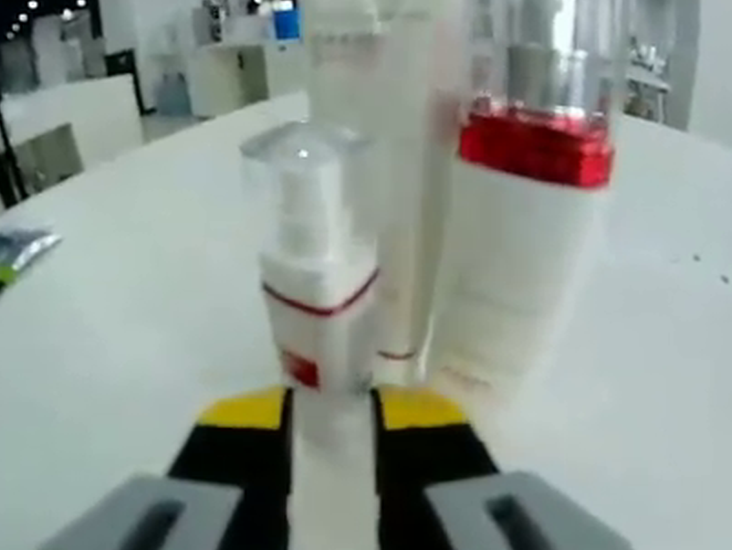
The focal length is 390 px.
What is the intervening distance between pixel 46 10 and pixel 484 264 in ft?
18.64

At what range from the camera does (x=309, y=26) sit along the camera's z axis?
88 mm

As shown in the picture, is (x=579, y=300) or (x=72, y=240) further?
(x=72, y=240)

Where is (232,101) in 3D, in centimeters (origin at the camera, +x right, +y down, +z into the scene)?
(-125.8, -162.7, 319.2)

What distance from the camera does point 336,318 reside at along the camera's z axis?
0.10 meters

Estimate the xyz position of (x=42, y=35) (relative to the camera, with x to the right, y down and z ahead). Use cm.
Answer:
(-402.2, -282.4, 272.8)

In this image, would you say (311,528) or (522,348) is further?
(311,528)

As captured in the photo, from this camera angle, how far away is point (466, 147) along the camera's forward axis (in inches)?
3.13

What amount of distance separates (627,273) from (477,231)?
21.4 centimetres

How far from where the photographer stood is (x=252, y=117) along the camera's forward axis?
56.3 cm

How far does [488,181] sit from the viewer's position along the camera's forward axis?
79 mm

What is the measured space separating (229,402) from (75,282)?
0.22 meters

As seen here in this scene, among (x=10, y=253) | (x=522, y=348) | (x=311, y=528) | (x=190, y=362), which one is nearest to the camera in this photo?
(x=522, y=348)

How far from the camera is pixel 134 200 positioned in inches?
13.12

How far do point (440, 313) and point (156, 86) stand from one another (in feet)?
14.88

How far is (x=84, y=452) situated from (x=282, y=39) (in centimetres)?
298.4

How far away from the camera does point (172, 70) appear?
3212 mm

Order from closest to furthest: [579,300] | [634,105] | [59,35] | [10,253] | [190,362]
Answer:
[190,362]
[579,300]
[10,253]
[634,105]
[59,35]

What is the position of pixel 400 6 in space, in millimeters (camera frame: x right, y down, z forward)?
(9, -61, 72)

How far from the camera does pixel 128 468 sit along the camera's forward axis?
0.419 ft

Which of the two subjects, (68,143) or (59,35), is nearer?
(68,143)

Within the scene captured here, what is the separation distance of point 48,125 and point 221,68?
7.013 ft

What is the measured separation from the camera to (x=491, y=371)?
0.11 metres
